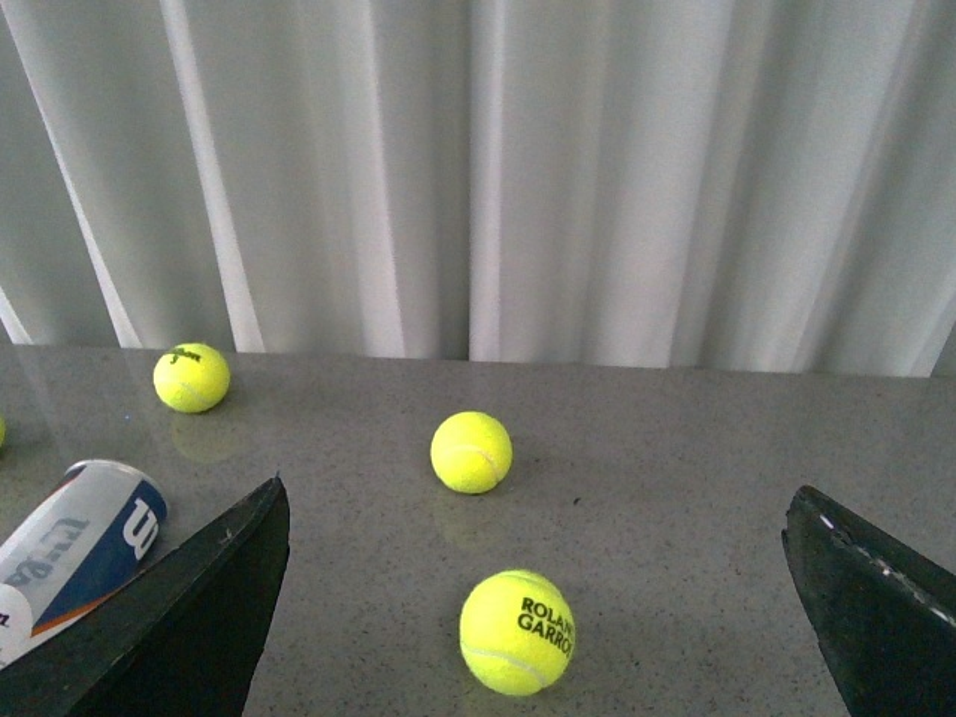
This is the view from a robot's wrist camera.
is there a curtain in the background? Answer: yes, there is
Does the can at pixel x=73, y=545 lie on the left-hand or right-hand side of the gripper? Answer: left
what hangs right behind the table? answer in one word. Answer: curtain
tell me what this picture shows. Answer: a few yellow tennis balls and a blue and white cylindrical container sit on a dark speckled surface in front of a pale curtain, with black gripper fingers at the edges.
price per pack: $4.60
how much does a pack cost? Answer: a pack costs $4.60.
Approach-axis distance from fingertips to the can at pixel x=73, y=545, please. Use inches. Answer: 7.1
